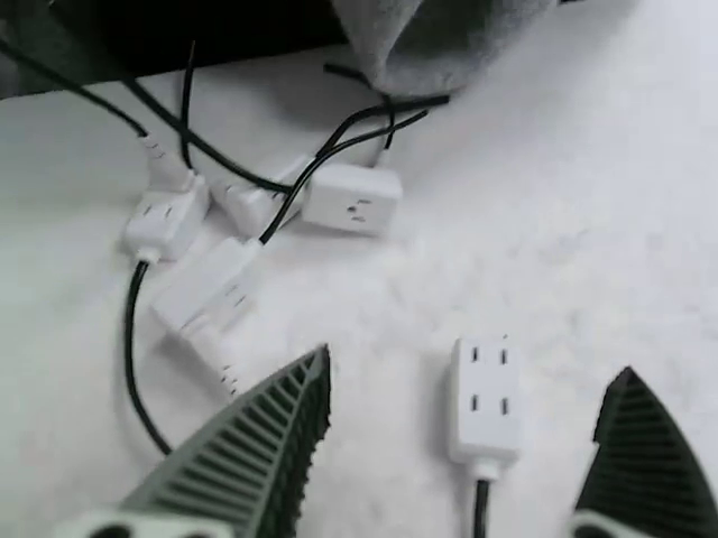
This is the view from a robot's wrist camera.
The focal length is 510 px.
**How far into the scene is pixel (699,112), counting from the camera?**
341 mm

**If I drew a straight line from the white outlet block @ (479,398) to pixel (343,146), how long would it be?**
178 mm

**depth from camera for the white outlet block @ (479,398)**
205 mm

